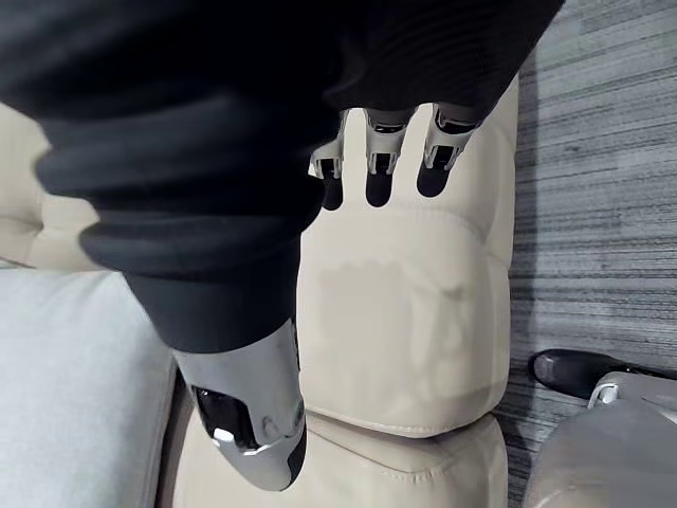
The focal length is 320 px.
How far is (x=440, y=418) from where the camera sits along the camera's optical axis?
0.304 m

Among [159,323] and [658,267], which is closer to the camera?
[159,323]

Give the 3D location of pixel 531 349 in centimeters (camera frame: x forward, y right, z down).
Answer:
(57.7, 36.5, 15.1)

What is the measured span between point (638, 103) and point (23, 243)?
114.4 cm

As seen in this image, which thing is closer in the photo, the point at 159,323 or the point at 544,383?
the point at 159,323

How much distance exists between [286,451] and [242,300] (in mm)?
46

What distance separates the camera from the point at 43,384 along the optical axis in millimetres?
391

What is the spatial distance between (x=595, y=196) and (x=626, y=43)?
314 millimetres

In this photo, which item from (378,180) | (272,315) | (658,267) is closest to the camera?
(272,315)

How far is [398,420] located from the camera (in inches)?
11.69

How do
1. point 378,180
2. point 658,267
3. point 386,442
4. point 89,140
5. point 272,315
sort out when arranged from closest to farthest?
1. point 89,140
2. point 272,315
3. point 378,180
4. point 386,442
5. point 658,267

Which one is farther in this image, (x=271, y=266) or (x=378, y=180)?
(x=378, y=180)

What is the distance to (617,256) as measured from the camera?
0.541 m

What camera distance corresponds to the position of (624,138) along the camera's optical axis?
566 millimetres

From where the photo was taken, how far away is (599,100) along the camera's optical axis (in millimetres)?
598

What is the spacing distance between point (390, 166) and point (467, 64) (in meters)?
0.103

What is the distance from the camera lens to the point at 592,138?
0.592 m

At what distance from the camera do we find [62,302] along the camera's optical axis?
457 millimetres

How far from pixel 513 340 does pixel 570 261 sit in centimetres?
17.4

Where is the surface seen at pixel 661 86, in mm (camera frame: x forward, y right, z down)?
(549, 593, -323)

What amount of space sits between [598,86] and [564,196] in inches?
8.95

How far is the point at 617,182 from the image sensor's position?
56.0 cm

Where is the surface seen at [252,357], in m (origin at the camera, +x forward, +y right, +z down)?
(0.068, -0.017, 0.019)
